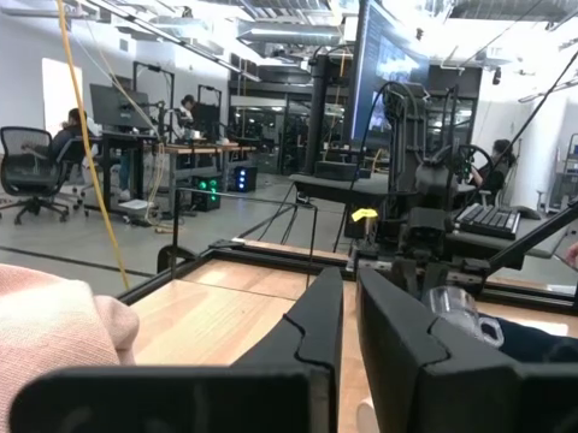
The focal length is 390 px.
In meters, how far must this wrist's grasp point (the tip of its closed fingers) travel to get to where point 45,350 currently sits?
0.089

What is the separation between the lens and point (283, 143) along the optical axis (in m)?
5.737

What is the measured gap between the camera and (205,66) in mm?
5737

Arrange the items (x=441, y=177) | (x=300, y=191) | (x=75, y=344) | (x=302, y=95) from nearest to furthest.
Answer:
(x=75, y=344), (x=441, y=177), (x=300, y=191), (x=302, y=95)

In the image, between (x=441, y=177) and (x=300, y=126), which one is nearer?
(x=441, y=177)

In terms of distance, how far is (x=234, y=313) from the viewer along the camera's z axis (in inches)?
19.47

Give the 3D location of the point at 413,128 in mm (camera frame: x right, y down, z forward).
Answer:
(216, -153, 663)

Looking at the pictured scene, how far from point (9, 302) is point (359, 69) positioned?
1.112 metres

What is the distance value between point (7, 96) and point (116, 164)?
75.55 inches

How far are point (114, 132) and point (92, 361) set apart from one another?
16.644ft

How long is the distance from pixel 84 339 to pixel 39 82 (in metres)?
6.672

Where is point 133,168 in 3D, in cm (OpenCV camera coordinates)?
(-192.3, -58.9, 495.6)

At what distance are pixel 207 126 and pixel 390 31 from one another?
4.609 meters

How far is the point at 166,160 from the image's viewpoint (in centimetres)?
519.8

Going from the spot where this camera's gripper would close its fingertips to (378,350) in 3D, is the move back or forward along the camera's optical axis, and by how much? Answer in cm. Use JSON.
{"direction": "back", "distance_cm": 2.8}

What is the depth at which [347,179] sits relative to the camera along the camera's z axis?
4.196 feet

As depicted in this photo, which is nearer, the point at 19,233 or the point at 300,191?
the point at 300,191

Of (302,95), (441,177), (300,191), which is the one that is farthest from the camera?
(302,95)

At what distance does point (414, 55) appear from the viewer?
1.443 meters

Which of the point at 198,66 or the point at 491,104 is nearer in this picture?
the point at 491,104

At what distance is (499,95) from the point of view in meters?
4.959

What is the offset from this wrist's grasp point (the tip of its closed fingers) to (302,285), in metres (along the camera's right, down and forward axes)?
(0.010, 0.110, 0.625)

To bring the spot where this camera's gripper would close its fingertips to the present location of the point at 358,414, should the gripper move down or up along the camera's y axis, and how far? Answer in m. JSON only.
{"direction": "down", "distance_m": 0.158}

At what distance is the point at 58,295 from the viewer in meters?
0.147

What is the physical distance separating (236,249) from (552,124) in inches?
202.27

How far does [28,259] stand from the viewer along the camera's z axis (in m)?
3.217

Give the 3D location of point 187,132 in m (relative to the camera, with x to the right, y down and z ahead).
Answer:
(-1.335, -1.106, 5.255)
